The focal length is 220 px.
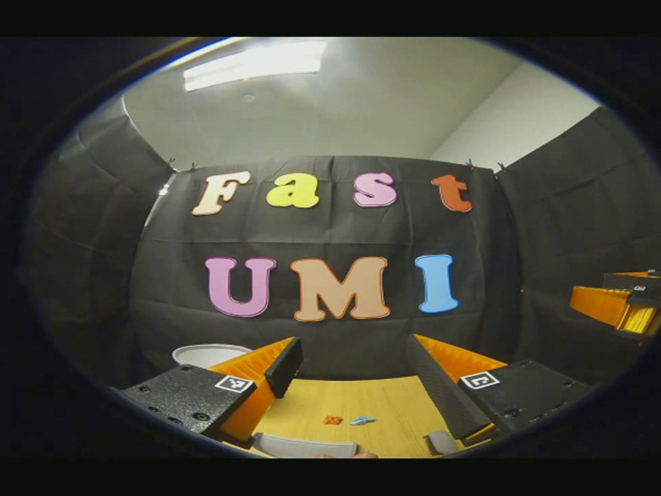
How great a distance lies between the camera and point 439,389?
0.067 meters

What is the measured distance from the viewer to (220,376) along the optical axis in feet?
0.228

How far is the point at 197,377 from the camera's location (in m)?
0.065

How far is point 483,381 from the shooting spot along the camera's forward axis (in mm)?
52

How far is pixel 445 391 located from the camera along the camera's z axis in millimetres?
61

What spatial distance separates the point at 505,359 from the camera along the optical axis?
589mm

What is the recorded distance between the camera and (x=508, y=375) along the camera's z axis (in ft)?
0.162

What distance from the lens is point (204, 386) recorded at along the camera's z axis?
59 millimetres
